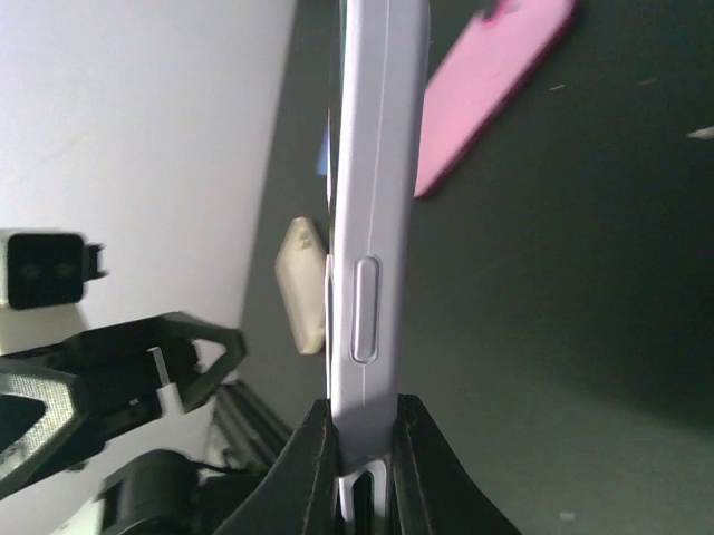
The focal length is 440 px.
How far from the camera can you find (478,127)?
0.26m

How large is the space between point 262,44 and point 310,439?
804 mm

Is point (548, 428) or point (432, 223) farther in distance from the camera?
point (432, 223)

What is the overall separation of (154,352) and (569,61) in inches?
11.46

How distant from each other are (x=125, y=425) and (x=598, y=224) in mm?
280

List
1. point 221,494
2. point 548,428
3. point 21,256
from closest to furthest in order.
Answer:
point 548,428
point 21,256
point 221,494

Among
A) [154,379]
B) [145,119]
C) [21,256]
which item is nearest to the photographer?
[21,256]

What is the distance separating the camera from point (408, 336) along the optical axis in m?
0.30

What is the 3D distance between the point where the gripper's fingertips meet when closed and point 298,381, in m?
0.37

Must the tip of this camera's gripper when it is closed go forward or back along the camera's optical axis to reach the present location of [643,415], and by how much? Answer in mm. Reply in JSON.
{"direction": "forward", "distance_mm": 67}

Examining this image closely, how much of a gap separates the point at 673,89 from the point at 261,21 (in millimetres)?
727

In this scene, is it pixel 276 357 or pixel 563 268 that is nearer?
pixel 563 268

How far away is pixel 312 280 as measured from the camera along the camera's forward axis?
0.45 metres

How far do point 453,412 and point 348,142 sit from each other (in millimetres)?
219

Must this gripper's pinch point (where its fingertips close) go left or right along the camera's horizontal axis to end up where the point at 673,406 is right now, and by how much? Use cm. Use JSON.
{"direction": "right", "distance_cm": 11.2}

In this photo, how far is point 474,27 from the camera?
0.28 m

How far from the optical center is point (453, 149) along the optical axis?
0.911 feet

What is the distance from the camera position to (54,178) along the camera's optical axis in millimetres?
611

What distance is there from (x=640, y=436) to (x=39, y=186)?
72.4 centimetres

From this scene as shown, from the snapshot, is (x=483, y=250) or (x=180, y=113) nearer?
(x=483, y=250)

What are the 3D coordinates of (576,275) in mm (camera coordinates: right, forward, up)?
(101, 196, -3)

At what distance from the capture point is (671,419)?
0.509ft

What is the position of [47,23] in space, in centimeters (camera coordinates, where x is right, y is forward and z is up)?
(-42.5, 60.2, 34.1)

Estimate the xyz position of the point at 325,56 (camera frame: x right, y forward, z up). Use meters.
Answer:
(-0.034, 0.538, 0.263)

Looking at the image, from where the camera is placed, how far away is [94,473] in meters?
0.65

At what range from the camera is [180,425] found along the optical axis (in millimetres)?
705

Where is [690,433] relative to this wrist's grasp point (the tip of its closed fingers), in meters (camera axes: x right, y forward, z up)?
(0.114, 0.054, -0.024)
